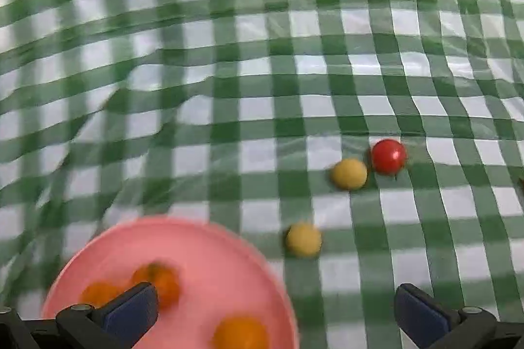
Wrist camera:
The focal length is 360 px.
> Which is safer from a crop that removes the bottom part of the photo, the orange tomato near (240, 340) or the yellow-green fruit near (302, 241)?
the yellow-green fruit
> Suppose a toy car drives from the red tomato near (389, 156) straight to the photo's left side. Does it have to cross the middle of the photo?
yes
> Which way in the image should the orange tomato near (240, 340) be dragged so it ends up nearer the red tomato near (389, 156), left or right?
right
